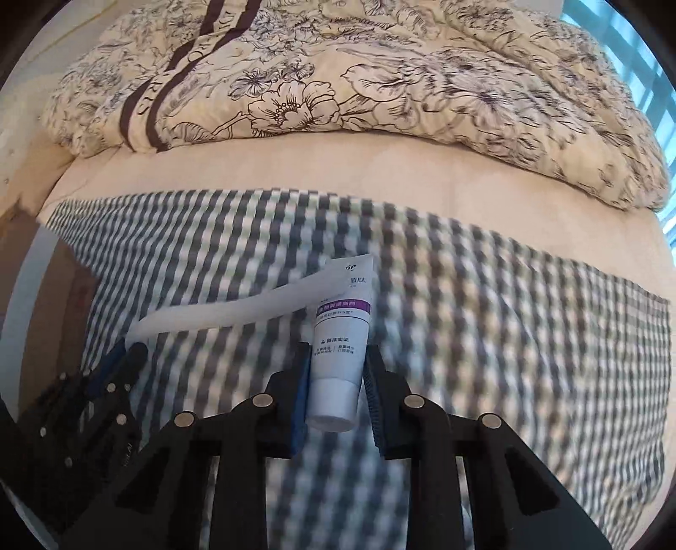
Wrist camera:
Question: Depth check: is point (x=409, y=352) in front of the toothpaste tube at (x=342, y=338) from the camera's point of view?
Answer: No.

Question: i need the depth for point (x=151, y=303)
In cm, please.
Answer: 19.0 cm.

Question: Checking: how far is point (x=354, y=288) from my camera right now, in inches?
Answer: 5.1 in.

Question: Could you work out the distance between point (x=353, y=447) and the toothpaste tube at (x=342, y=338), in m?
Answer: 0.083 m.

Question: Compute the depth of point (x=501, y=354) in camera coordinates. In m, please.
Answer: 0.153 m.

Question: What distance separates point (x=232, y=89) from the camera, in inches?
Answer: 9.5 in.

